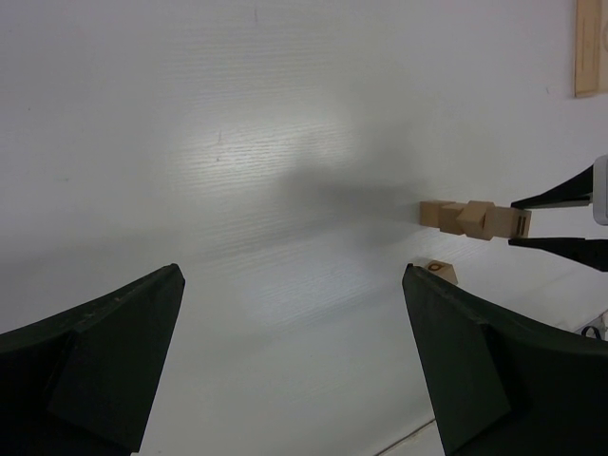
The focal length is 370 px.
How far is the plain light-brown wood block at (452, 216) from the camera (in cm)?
40.6
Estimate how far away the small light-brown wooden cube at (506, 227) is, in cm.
35.8
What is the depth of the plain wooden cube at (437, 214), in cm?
42.5
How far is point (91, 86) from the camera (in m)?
0.28
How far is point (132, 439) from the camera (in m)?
0.11
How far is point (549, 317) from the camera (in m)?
0.63
